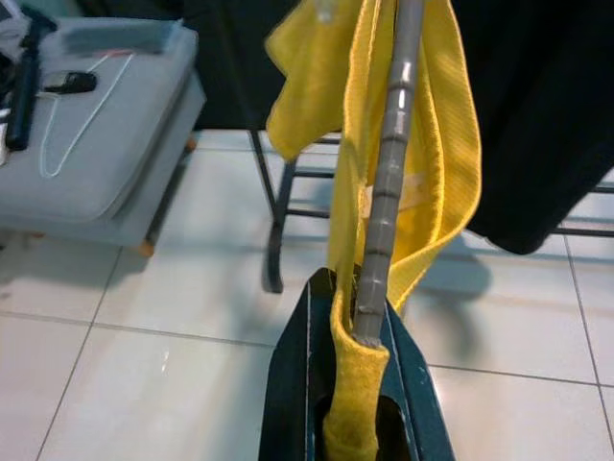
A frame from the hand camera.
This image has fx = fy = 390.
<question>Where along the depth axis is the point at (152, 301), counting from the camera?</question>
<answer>approximately 96.4 cm</answer>
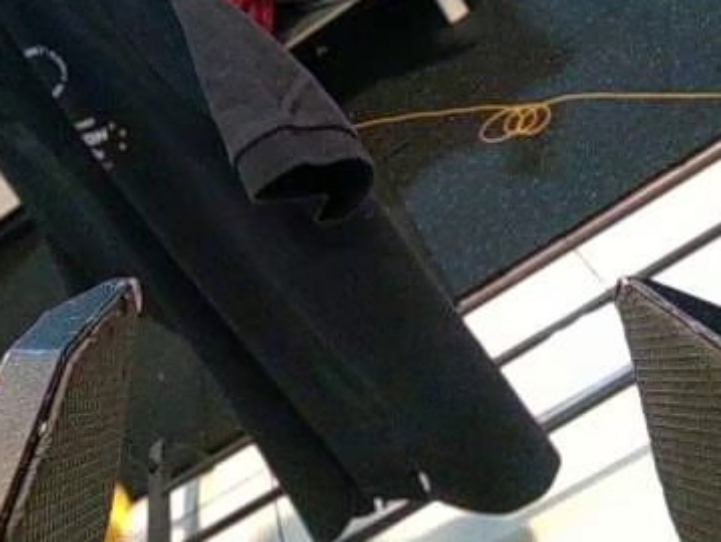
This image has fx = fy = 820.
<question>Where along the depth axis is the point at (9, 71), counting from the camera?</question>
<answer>approximately 49.0 cm</answer>
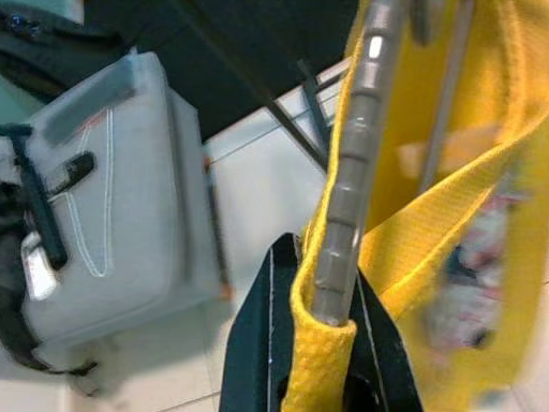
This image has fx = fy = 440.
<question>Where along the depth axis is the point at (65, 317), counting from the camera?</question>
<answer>approximately 77.9 cm</answer>
